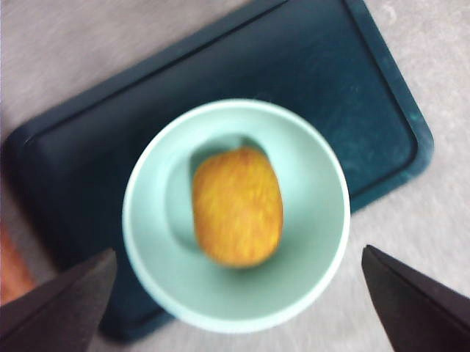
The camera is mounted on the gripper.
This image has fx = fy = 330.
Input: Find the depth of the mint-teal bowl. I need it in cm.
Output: 19.2 cm.
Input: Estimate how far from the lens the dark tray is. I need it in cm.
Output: 23.6 cm.
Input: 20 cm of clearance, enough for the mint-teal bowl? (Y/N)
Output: Y.
